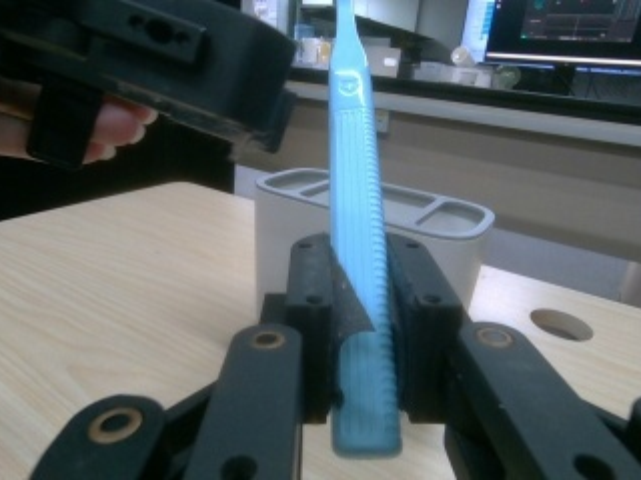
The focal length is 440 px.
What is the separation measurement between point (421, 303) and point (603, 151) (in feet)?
4.962

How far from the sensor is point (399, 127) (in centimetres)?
158.9

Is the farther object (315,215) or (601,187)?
(601,187)

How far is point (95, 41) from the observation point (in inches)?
3.77

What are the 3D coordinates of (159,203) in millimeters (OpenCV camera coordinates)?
(-209, -48, 560)

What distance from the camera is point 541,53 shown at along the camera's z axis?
1.613m

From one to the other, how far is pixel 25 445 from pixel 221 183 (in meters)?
0.951

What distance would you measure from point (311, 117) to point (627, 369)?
1.466 metres

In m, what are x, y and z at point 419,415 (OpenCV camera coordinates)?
(0.017, 0.029, 0.073)

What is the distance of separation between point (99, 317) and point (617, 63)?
182.3cm

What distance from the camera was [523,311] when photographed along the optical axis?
15.34 inches

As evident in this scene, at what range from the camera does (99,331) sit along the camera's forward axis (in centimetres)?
30.6

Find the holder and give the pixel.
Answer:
[449, 229]

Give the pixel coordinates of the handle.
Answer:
[355, 151]

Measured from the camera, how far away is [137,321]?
32.2 cm

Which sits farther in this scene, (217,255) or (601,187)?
(601,187)

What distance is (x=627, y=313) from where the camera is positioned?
0.405 meters

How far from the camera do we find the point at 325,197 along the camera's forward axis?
30.0 centimetres

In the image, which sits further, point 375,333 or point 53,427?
point 53,427
